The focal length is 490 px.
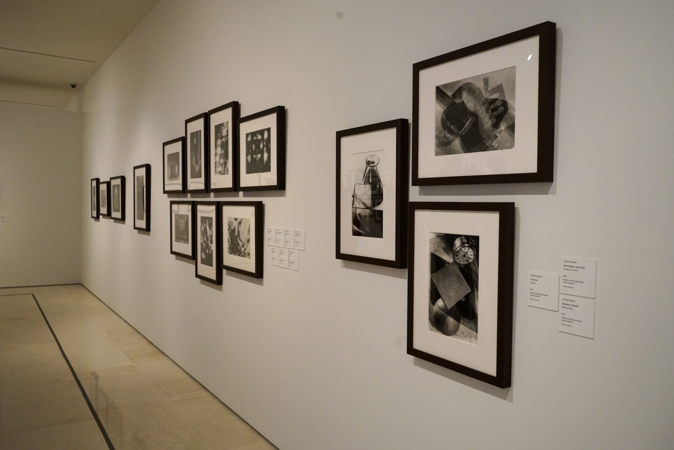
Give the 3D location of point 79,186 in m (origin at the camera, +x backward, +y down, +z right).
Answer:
(-9.46, -0.75, -4.99)

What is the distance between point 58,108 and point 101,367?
306 inches

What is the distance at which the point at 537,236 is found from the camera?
154 cm

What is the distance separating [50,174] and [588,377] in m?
10.1

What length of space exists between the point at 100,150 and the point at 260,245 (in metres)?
5.80

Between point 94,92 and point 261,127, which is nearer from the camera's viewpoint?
point 261,127

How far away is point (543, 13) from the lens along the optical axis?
152 centimetres

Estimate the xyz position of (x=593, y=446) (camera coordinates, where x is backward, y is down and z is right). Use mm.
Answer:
(-1388, 630, 729)

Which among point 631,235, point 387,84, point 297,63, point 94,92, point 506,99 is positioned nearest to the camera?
point 631,235

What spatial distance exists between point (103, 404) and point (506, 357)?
3.23m

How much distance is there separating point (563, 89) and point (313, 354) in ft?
5.93

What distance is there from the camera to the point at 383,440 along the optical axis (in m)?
2.15

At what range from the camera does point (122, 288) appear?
21.1 feet

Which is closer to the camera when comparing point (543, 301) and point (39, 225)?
point (543, 301)

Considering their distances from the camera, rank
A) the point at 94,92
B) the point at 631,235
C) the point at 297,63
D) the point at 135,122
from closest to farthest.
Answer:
the point at 631,235 → the point at 297,63 → the point at 135,122 → the point at 94,92

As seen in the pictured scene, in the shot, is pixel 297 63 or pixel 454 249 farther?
pixel 297 63

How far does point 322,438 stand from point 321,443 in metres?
0.02

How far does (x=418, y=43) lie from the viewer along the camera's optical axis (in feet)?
6.47

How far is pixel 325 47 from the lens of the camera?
2.53m

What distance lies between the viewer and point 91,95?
814 centimetres

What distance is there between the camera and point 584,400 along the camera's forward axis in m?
1.41

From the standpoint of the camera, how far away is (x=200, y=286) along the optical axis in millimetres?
4074

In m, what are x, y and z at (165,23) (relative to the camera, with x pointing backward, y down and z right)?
(-4.75, -1.96, -1.67)
